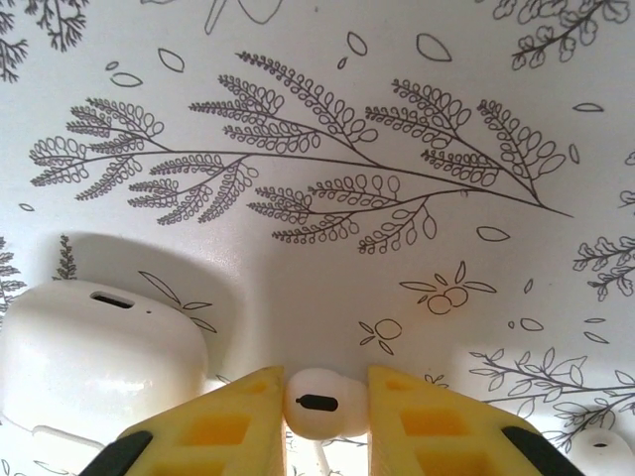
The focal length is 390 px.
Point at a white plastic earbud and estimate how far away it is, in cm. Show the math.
Location: (324, 402)
Endpoints: (325, 370), (325, 438)
Apparent size = 438 - 370 = 68 px
Real size ~ 1.5 cm
Depth = focal length * real size / apparent size = 390 * 1.5 / 68 = 8.6 cm
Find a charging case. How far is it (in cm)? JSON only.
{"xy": [97, 357], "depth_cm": 7.6}
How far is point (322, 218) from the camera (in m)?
0.08
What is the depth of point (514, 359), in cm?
8.7
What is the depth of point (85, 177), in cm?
8.3
